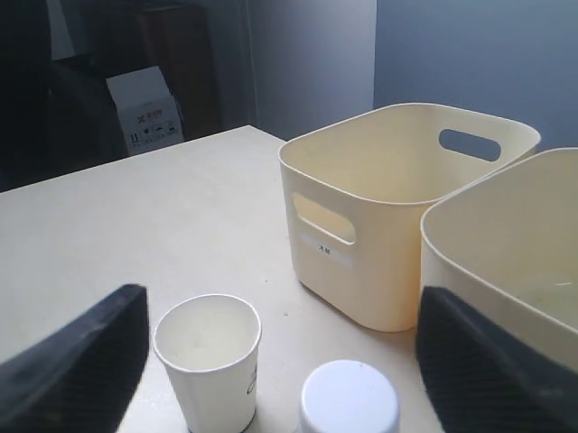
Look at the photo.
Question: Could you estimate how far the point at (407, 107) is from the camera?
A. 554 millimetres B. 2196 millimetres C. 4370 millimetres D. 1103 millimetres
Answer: A

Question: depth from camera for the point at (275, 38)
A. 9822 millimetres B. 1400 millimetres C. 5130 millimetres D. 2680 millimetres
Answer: B

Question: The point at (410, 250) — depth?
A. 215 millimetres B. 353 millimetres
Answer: B

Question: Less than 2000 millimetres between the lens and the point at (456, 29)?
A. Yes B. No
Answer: A

